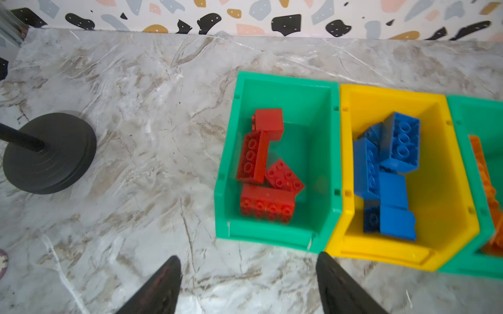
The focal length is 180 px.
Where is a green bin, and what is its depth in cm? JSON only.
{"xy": [308, 147], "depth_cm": 26.5}
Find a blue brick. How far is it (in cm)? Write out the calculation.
Position in the image: (399, 145)
Edge pixels: (398, 172), (401, 114)
Size in the image = sqrt((401 - 398)^2 + (172 - 114)^2) = 58 px
Real size: about 6.9 cm
Distance from the camera = focal length * real size / size in the image = 180 * 6.9 / 58 = 21.4 cm
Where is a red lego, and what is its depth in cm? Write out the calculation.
Position in the image: (268, 118)
Edge pixels: (251, 125), (283, 124)
Size in the image = sqrt((283 - 251)^2 + (125 - 124)^2) = 32 px
Real size: about 4.3 cm
Distance from the camera = focal length * real size / size in the image = 180 * 4.3 / 32 = 24.2 cm
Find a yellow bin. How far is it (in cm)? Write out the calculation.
Position in the image: (441, 202)
Edge pixels: (400, 264), (415, 92)
Size in the image = sqrt((415 - 400)^2 + (264 - 92)^2) = 173 px
Real size: about 18.2 cm
Distance from the camera = focal length * real size / size in the image = 180 * 18.2 / 173 = 18.9 cm
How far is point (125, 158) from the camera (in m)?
0.26
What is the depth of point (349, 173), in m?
0.17
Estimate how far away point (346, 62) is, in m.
0.32
